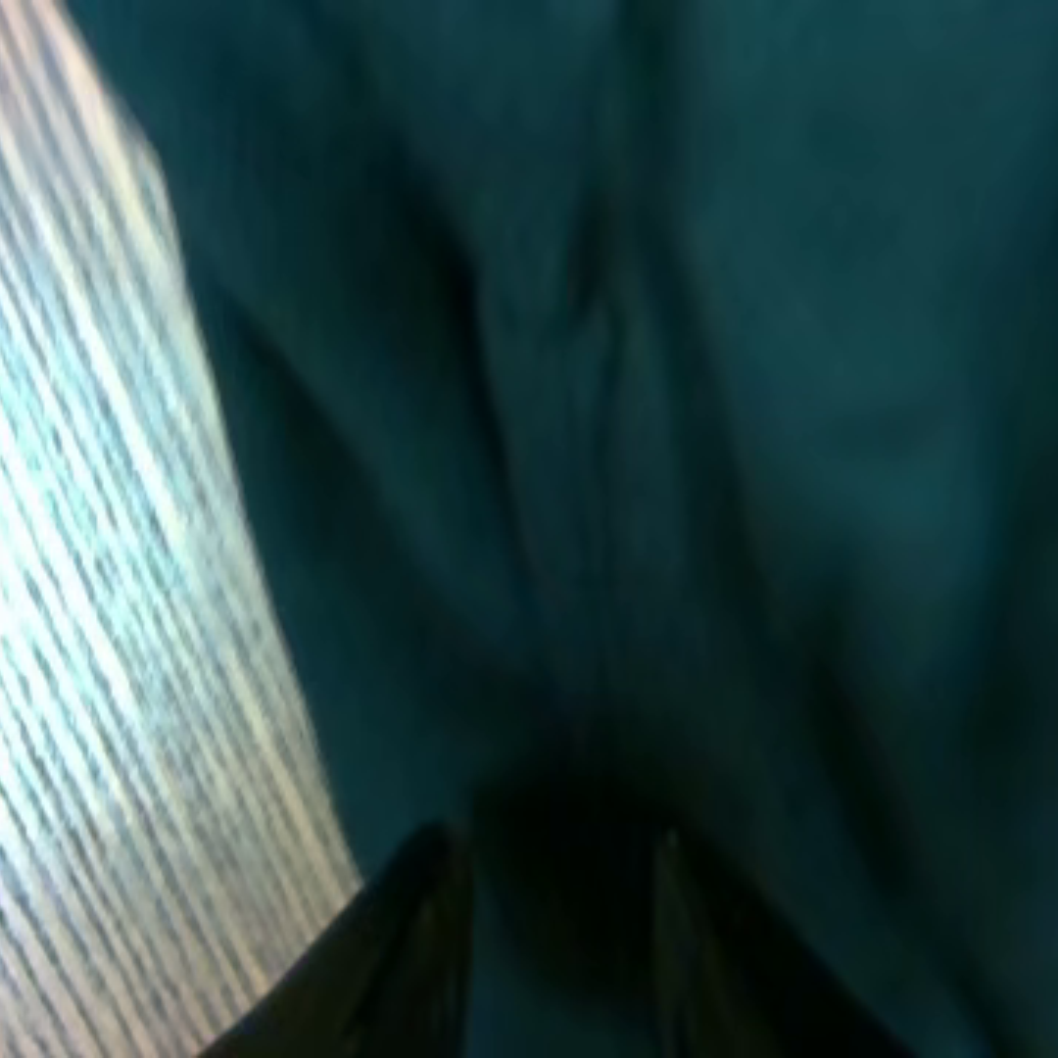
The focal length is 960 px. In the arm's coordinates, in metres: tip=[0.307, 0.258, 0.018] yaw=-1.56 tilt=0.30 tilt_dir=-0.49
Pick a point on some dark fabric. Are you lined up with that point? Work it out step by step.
Dark fabric: pixel (865, 365)
Where the gripper would land: (536, 798)
Gap right in the picture ≈ 0.038 m
Gap up in the picture ≈ 0.051 m
Picture right, in the arm's axes = (cos(yaw), sin(yaw)) = (cos(-1.56), sin(-1.56)) = (0.011, -1.000)
Picture up, in the arm's axes = (-sin(yaw), cos(yaw)) = (1.000, 0.011)
Move = gap right · picture right + gap up · picture up = 0.038 · (0.011, -1.000) + 0.051 · (1.000, 0.011) = (0.051, -0.037) m
New position = tip + move = (0.307, 0.258) + (0.051, -0.037) = (0.358, 0.221) m
Length of the move = √(0.051² + (-0.037)²) = 0.063 m
Lined up (within 0.02 m)? 0.063 ≥ 0.02, so no
